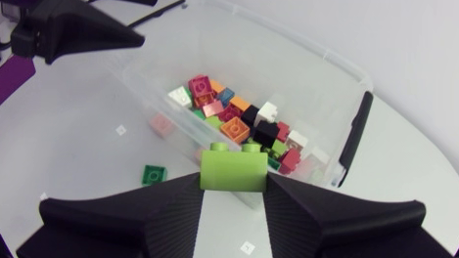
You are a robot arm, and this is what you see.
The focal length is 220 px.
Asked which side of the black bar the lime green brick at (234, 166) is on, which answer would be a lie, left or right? Right.
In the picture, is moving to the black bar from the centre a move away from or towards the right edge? Towards.
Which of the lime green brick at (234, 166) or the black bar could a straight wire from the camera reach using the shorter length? The lime green brick.
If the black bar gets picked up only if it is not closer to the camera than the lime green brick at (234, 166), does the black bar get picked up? Yes.
